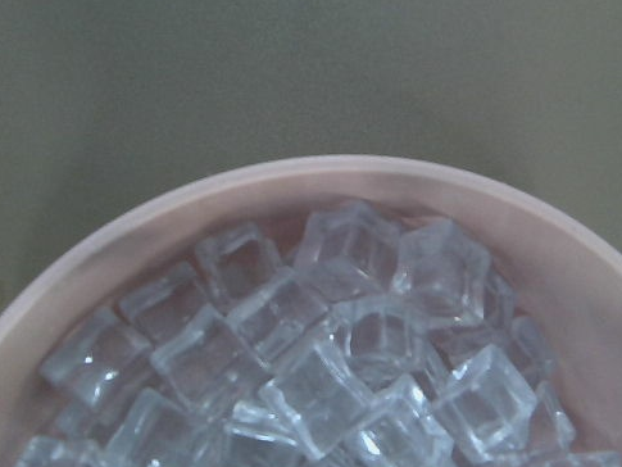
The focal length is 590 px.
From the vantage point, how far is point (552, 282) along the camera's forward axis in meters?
0.166

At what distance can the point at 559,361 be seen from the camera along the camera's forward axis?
0.194m

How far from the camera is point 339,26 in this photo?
0.750ft

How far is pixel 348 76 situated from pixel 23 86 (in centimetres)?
12.3

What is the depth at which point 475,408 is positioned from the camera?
179 millimetres

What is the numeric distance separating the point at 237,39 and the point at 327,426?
14.5 cm

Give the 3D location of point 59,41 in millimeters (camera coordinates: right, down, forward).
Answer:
(-94, -72, 222)

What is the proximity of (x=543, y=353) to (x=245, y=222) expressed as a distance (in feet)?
0.347

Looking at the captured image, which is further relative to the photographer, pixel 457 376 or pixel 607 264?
pixel 457 376

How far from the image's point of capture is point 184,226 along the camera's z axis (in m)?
0.152

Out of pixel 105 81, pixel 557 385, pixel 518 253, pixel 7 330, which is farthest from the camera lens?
pixel 105 81

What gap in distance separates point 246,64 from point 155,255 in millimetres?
95

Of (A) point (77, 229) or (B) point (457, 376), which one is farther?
(A) point (77, 229)

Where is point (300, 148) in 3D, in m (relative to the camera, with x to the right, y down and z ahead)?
(-0.004, -0.033, 0.231)

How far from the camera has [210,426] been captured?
173 mm

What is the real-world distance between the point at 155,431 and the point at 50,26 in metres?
0.152

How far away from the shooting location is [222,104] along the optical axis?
0.228 meters

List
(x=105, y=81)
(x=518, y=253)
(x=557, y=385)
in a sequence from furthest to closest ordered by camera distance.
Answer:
(x=105, y=81) > (x=557, y=385) > (x=518, y=253)

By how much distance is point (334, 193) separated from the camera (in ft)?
0.512

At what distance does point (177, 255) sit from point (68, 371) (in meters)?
0.043

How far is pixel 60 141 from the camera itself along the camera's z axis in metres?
0.224

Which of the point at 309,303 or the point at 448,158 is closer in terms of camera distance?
the point at 309,303

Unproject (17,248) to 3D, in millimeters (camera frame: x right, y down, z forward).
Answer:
(-111, 5, 226)
